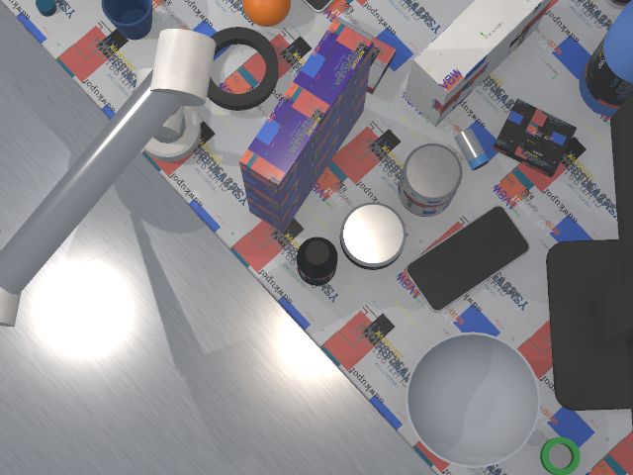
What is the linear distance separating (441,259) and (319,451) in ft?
2.664

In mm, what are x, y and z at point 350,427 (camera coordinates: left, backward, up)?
(-62, -2518, -345)

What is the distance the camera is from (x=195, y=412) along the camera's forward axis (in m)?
2.521

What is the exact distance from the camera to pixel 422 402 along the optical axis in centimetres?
175.8

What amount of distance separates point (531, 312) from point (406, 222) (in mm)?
201

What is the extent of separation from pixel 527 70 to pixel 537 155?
0.413 ft

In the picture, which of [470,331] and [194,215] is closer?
[470,331]

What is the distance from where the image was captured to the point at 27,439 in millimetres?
2510

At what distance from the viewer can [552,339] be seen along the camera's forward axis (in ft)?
5.846

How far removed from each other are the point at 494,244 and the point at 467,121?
0.171 m

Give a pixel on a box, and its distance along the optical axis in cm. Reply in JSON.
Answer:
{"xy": [307, 127], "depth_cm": 153.4}

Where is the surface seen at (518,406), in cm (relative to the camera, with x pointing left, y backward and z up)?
(-25.7, -175.3, -21.4)

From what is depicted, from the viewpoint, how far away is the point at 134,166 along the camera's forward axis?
2599mm

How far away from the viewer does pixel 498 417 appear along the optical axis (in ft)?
5.796

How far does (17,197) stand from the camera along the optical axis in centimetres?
258.7

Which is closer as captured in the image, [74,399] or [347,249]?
[347,249]

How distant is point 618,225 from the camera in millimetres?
1740

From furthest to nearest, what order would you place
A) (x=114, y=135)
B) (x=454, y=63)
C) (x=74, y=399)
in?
(x=74, y=399) > (x=454, y=63) > (x=114, y=135)

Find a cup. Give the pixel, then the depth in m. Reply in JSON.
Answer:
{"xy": [130, 17], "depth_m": 1.858}
